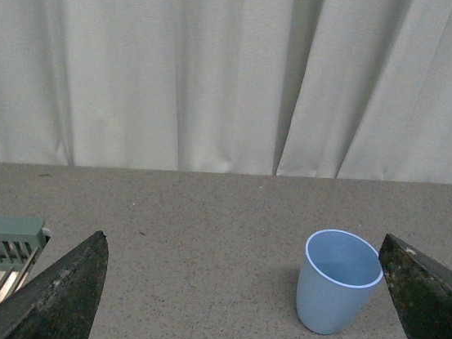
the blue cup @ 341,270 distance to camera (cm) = 39
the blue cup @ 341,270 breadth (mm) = 72
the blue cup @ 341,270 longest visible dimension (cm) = 12
